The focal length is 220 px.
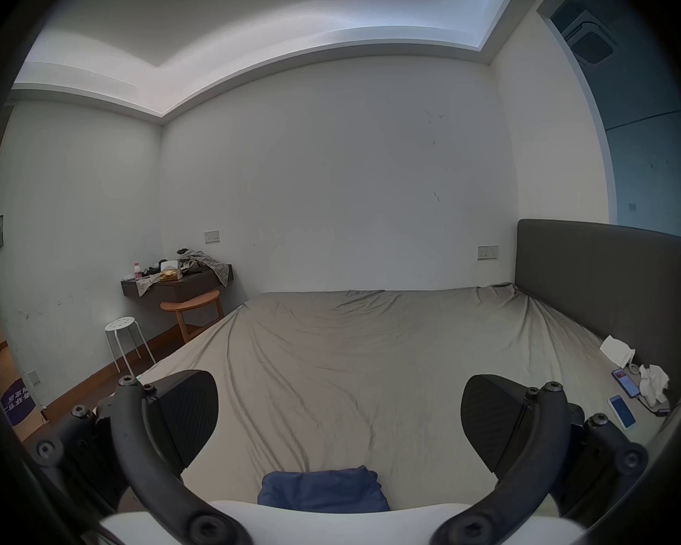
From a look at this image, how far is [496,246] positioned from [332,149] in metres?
1.376

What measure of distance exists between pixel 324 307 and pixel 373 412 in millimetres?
847

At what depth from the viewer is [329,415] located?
518 millimetres

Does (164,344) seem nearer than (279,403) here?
No

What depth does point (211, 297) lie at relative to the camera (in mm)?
1269

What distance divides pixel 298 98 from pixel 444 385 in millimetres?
1962

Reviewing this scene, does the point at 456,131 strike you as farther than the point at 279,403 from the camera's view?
Yes

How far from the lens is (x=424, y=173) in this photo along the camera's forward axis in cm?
130.0

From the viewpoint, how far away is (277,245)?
158.7 centimetres

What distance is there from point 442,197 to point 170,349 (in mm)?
2639

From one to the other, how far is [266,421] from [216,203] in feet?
5.626

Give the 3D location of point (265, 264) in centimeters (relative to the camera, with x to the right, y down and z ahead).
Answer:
(-59.1, -6.4, 163.7)

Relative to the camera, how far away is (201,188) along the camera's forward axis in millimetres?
1589

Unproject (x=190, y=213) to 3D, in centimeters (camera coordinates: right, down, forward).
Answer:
(-139.9, -54.1, 166.1)

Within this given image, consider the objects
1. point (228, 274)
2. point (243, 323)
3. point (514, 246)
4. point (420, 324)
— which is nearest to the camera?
point (420, 324)

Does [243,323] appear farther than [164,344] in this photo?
No

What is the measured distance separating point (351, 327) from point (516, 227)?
55.41 inches

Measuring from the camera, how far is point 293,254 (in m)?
1.581

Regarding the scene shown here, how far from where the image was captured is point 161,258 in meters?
1.765

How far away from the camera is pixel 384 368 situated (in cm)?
70.5

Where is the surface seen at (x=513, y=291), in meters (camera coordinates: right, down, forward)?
(1.218, 0.141, 1.217)

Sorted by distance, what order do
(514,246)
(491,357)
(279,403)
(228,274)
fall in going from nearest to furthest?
(279,403) < (491,357) < (514,246) < (228,274)

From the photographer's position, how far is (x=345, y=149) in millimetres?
1351
